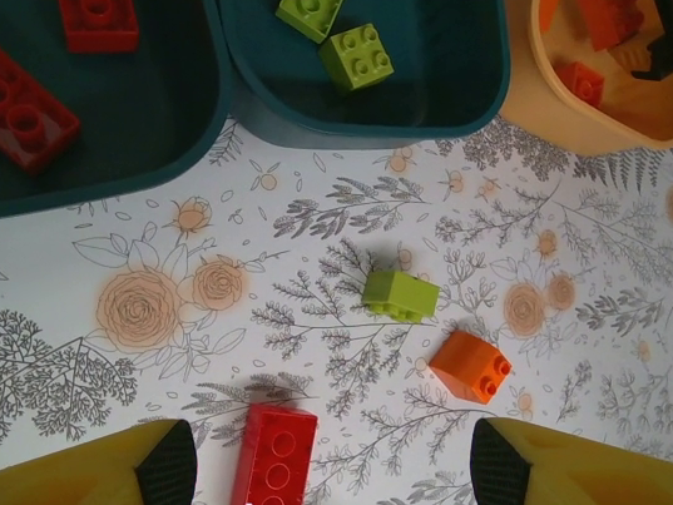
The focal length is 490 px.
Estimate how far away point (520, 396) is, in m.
0.34
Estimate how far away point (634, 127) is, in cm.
36.1
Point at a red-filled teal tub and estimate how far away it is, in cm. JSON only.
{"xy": [158, 112], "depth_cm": 25.1}
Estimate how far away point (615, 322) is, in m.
0.39
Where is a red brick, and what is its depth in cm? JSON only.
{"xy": [272, 473], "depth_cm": 24.3}
